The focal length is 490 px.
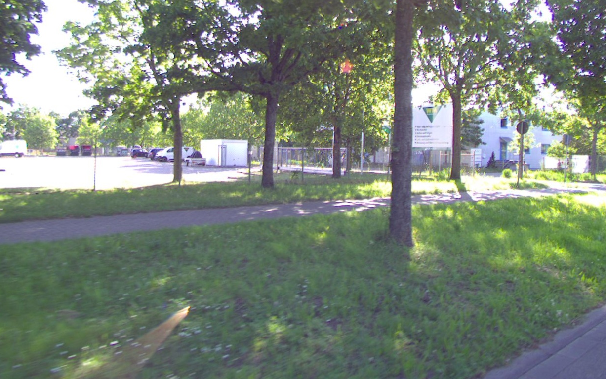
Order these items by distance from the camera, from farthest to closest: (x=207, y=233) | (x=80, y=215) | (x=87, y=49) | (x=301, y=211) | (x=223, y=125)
(x=223, y=125)
(x=87, y=49)
(x=301, y=211)
(x=80, y=215)
(x=207, y=233)

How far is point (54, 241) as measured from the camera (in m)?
6.39

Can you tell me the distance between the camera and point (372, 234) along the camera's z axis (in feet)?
24.9

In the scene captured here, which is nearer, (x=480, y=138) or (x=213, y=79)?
(x=213, y=79)

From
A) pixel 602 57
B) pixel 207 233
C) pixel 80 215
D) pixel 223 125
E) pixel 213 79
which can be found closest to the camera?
pixel 207 233

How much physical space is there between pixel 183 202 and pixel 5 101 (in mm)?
6579

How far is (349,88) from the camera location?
76.0 feet

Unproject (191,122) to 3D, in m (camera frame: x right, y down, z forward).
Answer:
(-14.78, -8.55, 63.59)

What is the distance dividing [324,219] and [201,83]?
7658 mm

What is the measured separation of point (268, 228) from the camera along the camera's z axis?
27.4 feet

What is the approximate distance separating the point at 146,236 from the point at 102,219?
246 cm

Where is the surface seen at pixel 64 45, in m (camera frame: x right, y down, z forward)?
(-8.15, -4.74, 15.83)

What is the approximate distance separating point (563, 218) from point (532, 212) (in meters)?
0.92

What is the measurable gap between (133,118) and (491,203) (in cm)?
1154

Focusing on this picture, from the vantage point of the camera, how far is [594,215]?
1280cm

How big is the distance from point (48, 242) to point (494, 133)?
57874 mm

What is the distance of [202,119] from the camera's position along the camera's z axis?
5492 centimetres

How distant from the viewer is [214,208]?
11.0 m

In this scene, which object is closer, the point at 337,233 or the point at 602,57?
the point at 337,233

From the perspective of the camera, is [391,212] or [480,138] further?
[480,138]

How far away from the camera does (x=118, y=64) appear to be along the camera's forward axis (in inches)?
774

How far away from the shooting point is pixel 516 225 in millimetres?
10018

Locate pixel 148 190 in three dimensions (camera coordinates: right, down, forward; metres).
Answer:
(-4.50, 0.04, 13.89)
